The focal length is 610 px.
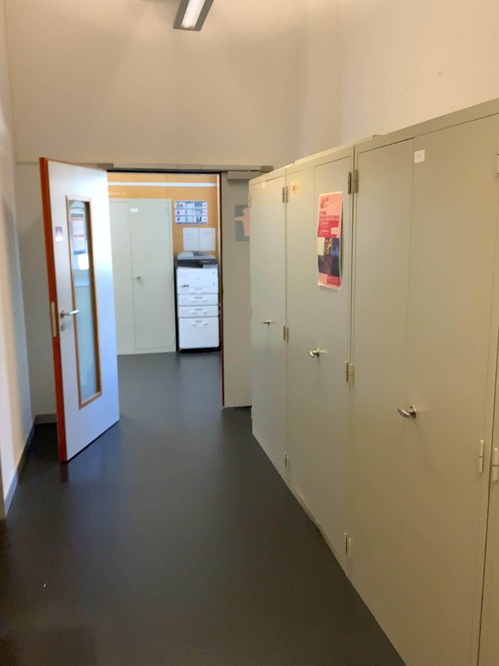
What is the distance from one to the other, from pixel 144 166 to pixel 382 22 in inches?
79.8

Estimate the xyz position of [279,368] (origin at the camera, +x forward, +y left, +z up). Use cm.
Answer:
(398, -19, -23)

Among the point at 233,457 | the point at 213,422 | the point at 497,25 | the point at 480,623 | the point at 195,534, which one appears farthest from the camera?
the point at 213,422

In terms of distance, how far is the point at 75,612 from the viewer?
2.56m

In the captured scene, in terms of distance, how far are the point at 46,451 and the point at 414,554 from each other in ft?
9.52

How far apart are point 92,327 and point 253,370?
1.25 metres

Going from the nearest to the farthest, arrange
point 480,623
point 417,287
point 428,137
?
point 480,623, point 428,137, point 417,287

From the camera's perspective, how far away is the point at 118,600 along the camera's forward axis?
103 inches

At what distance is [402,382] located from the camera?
2160 mm

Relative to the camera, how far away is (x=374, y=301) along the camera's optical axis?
236cm

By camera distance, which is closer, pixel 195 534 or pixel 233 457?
pixel 195 534

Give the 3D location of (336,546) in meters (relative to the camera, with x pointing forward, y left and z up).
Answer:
(2.94, -0.42, -1.02)

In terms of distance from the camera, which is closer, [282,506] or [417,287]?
[417,287]

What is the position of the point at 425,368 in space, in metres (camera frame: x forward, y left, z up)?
(1.99, -0.57, -0.11)

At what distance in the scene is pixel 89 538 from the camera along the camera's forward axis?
10.3ft

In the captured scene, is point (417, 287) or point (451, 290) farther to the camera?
point (417, 287)

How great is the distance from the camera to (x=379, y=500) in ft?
7.91

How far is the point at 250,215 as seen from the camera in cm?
427

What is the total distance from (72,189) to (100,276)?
0.69 meters

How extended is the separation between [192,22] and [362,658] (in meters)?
3.56

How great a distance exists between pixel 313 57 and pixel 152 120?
137 centimetres

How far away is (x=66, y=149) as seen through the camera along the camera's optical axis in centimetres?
473

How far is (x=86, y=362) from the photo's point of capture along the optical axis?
4.57m
